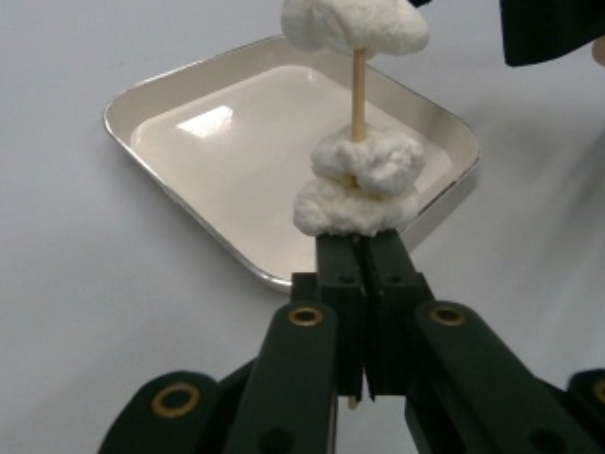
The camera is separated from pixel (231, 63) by 24.5 cm.
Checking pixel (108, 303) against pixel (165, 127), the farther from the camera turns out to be pixel (165, 127).
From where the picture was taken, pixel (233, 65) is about 24.6 cm away.
